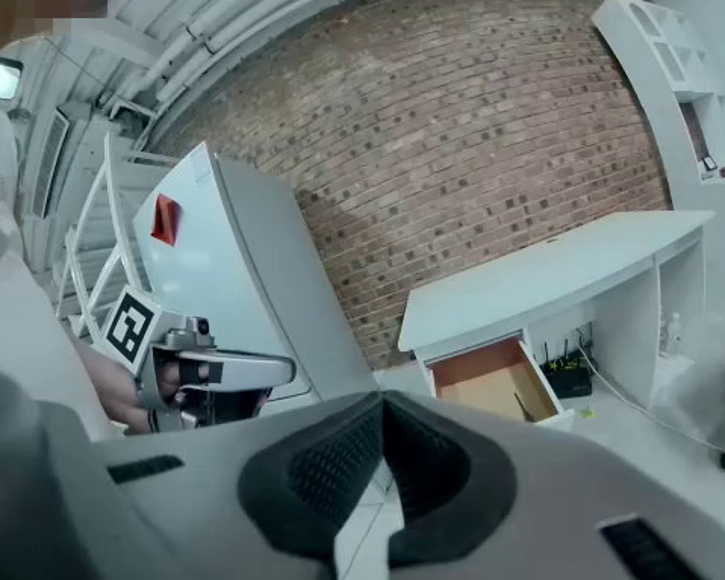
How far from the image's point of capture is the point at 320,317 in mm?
942

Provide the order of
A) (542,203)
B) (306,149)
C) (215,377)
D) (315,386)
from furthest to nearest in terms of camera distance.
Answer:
(306,149)
(542,203)
(315,386)
(215,377)

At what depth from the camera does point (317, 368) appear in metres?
0.778

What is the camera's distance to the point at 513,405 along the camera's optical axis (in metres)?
0.521

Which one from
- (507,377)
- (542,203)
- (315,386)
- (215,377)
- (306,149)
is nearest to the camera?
(215,377)

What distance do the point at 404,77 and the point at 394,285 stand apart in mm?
1062

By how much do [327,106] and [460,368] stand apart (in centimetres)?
132.7

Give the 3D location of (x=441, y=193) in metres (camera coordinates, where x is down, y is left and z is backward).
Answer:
(-0.453, -0.364, -0.972)

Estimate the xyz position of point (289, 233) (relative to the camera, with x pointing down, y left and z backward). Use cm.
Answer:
(-23.4, 31.0, -93.6)

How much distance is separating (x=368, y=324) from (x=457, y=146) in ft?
3.293

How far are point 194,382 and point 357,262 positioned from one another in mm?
992

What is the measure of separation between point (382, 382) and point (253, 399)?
3.818 feet

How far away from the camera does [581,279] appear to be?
1.455ft

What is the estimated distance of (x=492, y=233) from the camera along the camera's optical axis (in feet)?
3.161

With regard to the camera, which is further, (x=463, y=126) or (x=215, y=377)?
(x=463, y=126)

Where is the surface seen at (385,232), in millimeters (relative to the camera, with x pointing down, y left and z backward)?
(-278, -108, -1076)

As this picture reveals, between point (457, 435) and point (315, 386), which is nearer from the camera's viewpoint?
point (457, 435)

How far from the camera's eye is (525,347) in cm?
54.5

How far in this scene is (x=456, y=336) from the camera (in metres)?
0.527

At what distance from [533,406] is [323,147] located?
1348mm

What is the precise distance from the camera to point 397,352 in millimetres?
1220

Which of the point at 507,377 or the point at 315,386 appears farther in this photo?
the point at 315,386

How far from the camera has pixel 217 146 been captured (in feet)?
3.812
